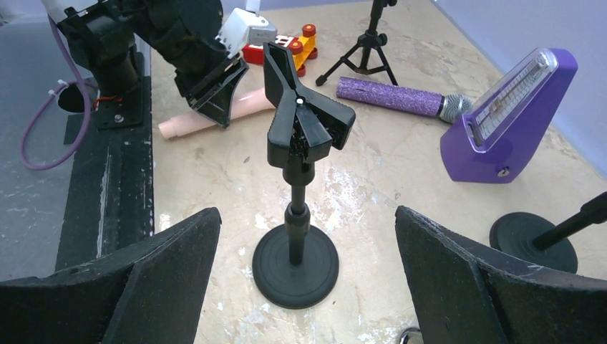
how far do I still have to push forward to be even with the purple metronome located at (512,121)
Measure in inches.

9.6 inches from the fingertips.

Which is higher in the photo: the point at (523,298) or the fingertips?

The fingertips are higher in the photo.

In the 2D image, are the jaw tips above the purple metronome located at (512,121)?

No.

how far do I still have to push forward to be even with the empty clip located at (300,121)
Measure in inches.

2.2 inches from the fingertips.

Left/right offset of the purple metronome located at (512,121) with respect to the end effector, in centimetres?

Something like 26.6 centimetres right.

